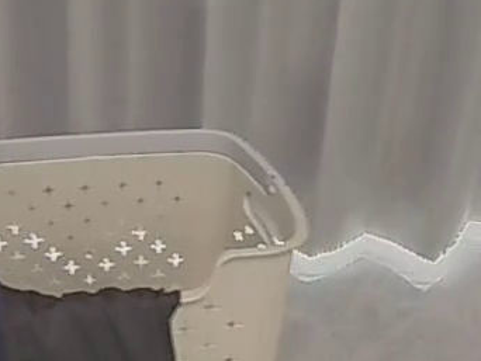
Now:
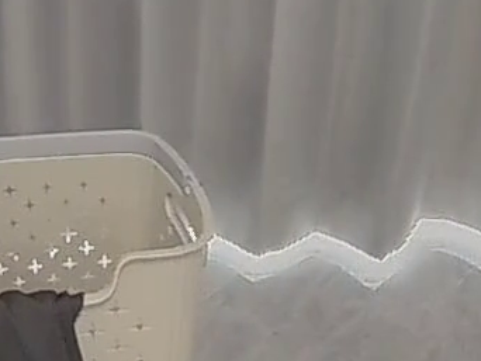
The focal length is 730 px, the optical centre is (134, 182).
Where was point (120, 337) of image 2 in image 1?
[211, 335]
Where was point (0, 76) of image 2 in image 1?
[64, 74]
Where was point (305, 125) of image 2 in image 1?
[362, 127]
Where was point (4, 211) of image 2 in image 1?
[78, 208]
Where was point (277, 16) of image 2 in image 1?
[339, 18]
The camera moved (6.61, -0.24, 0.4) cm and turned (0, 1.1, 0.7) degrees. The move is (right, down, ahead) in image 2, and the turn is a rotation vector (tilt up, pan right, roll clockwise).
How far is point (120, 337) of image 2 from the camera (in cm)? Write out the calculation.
In image 1: (211, 335)
Lens distortion: small
Without the rotation = (211, 335) rotated by (0, -1.1, -0.7) degrees = (199, 334)
Shift in x = 199 - 120 = 79 px
Pixels from centre = 199 - 134 = 65 px
Depth = (focal length * move right - pixels from centre * move ahead) / shift = (730 * 6.61 - 65 * 0.4) / 79 = (4825.3 - 26) / 79 = 4799.3 / 79 = 60.8 cm
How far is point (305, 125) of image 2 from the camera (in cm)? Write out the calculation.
In image 1: (362, 127)
Lens distortion: too large to triangulate
Depth by eye ≈ 108.8 cm
